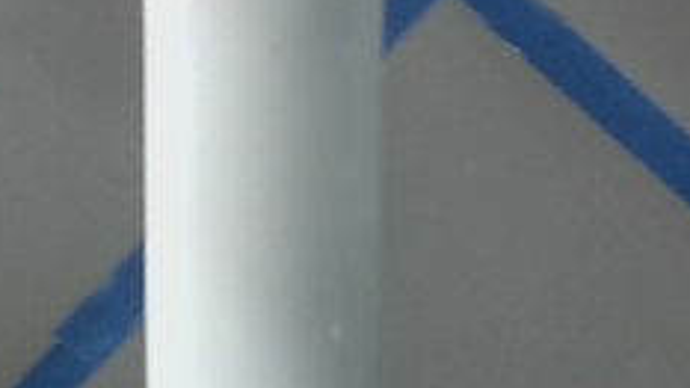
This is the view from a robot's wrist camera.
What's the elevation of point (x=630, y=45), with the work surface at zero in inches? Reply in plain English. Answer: Its height is 0.0 in.
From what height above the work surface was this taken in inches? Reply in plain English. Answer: It's 8.9 in up.
